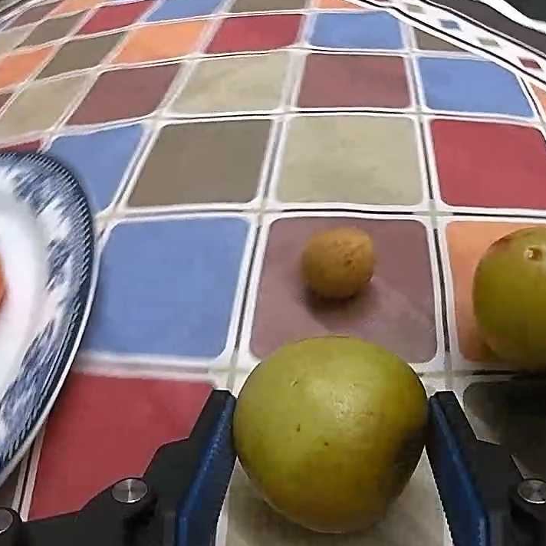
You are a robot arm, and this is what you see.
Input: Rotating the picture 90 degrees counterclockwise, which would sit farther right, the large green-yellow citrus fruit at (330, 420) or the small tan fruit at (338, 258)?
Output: the large green-yellow citrus fruit
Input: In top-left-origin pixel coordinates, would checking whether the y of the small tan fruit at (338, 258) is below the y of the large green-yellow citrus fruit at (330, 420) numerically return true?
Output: yes
